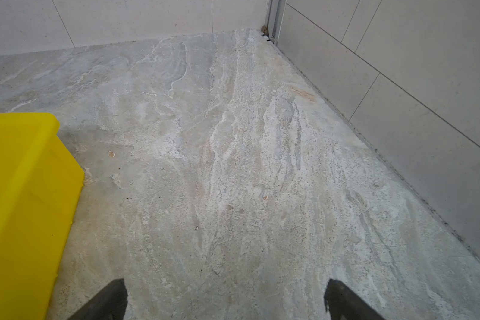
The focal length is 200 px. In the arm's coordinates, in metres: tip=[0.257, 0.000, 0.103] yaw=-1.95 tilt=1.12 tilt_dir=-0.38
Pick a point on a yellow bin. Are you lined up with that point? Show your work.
Yellow bin: at (15, 175)
Going straight down, the gripper lands at: (224, 310)
Gap right in the image ≈ -0.166 m
Gap up in the image ≈ 0.078 m
Image right, in the arm's axes = (cos(yaw), sin(yaw)) = (cos(-1.95), sin(-1.95)) = (-0.370, -0.929)
Image up, in the arm's axes = (-sin(yaw), cos(yaw)) = (0.929, -0.370)
Move = gap right × image right + gap up × image up = -0.166 × (-0.370, -0.929) + 0.078 × (0.929, -0.370) = (0.134, 0.125) m
Target = tip + move = (0.257, 0.000) + (0.134, 0.125) = (0.391, 0.125) m
Length of the move = √(0.134² + 0.125²) = 0.183 m
Lined up (within 0.02 m)? 0.183 ≥ 0.02, so no
